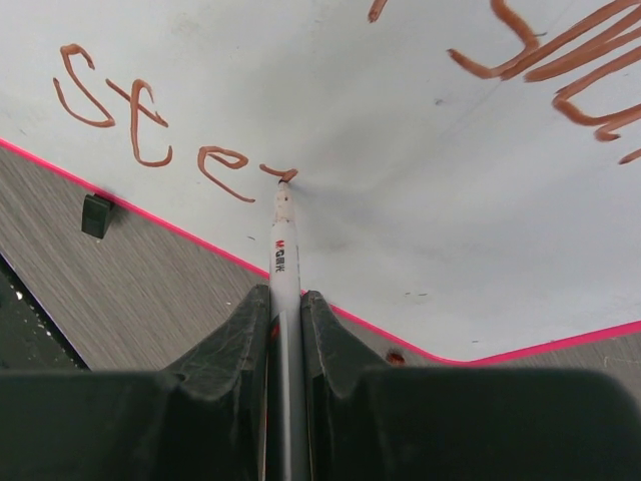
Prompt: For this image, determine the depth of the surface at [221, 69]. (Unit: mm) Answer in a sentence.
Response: The z-distance from the camera to the surface at [221, 69] is 145 mm.

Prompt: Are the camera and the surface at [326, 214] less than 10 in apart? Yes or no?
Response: yes

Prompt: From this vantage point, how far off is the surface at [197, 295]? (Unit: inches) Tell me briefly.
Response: The depth of the surface at [197, 295] is 11.2 in.

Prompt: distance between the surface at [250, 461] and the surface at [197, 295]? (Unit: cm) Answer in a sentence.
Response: A straight line from the surface at [250, 461] to the surface at [197, 295] would be 21.7 cm long.

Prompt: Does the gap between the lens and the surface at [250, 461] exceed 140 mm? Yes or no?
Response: no

